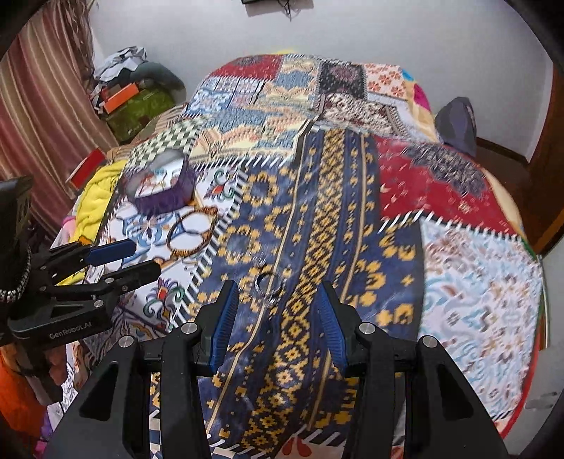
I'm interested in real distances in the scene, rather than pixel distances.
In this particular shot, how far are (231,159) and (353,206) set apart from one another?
155 millimetres

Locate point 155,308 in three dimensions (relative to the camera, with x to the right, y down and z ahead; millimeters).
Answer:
(-110, 69, 172)

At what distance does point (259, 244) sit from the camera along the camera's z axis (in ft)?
0.66

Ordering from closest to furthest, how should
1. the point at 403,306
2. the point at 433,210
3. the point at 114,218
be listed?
the point at 403,306, the point at 433,210, the point at 114,218

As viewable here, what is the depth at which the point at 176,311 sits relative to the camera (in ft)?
0.56

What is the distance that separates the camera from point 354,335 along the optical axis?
2.87 inches

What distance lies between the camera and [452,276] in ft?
0.32

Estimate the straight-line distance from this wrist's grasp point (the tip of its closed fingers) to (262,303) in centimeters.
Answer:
4.6

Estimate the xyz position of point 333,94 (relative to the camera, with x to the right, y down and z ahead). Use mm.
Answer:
(159, -380, 491)

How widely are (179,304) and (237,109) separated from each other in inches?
13.19

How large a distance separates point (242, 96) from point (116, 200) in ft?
1.55

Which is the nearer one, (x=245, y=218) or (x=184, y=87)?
(x=245, y=218)

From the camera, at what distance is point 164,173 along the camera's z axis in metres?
0.26

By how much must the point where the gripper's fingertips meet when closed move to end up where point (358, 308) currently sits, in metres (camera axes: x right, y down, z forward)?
(0.048, 0.007, -0.014)

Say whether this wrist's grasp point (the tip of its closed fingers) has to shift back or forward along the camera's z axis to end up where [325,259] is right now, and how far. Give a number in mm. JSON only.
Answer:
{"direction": "forward", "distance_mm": 43}

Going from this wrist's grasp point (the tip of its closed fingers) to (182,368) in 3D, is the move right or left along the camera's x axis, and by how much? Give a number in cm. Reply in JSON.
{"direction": "left", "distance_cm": 3.1}

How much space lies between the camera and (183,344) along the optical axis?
0.07 metres

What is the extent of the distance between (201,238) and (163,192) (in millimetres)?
76

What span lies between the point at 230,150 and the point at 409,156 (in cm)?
21.5

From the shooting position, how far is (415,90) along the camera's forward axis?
466 mm

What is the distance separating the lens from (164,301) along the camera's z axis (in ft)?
0.58

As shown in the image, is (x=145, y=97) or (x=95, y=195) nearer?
(x=95, y=195)

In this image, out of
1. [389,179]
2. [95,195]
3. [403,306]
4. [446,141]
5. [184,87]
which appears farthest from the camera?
[184,87]

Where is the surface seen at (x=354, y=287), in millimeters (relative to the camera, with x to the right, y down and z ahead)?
(50, 34, 128)

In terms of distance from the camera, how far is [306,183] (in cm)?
22.3

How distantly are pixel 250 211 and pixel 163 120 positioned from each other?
3.573ft

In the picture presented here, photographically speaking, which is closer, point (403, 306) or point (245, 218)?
point (403, 306)
